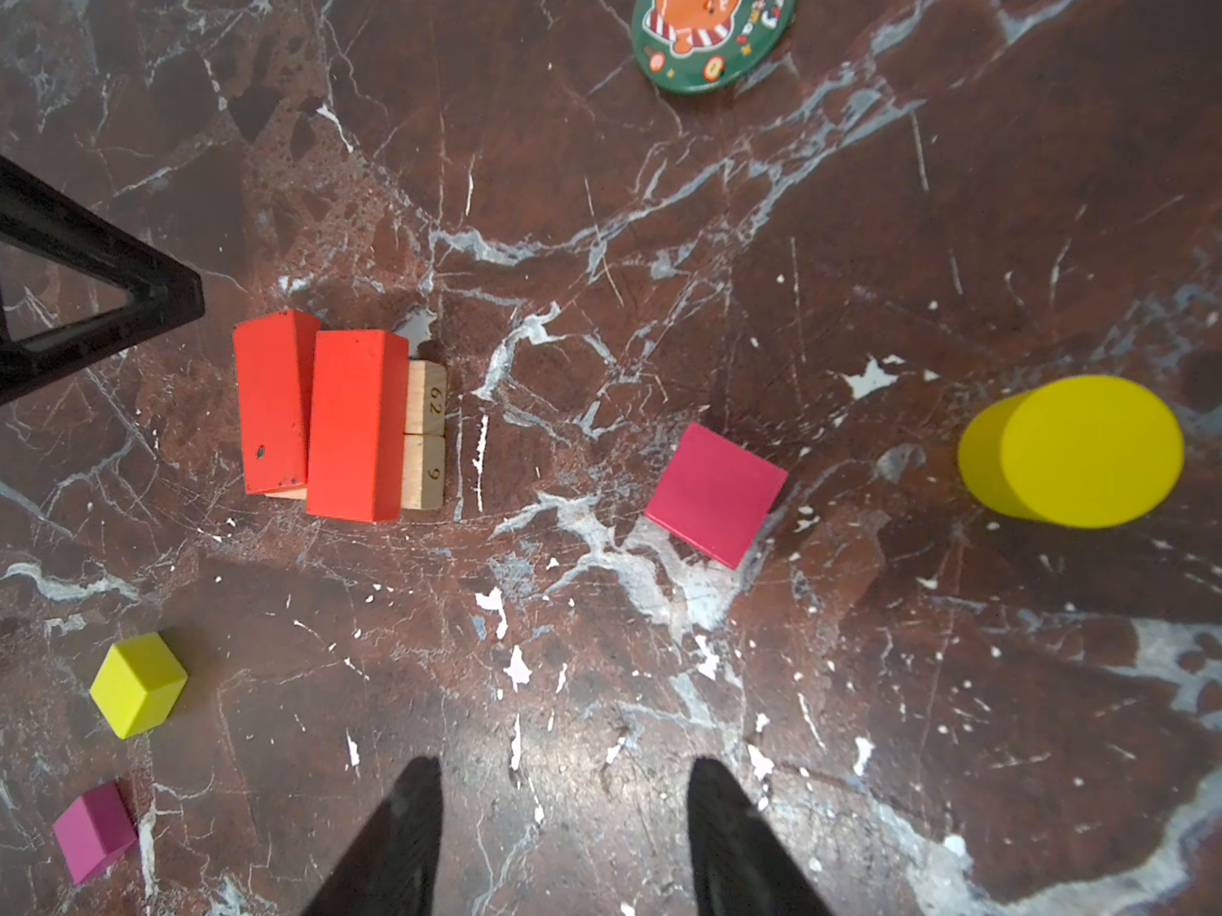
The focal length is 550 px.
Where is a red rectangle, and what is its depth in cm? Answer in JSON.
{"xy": [276, 341], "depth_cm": 20.1}
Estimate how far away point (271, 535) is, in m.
0.240
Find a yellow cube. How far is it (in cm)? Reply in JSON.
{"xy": [140, 680], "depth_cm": 24.2}
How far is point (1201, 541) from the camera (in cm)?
13.2
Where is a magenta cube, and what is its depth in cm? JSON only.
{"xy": [97, 834], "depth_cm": 26.0}
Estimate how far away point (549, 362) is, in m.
0.193
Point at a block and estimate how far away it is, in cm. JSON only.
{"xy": [716, 494], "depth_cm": 15.8}
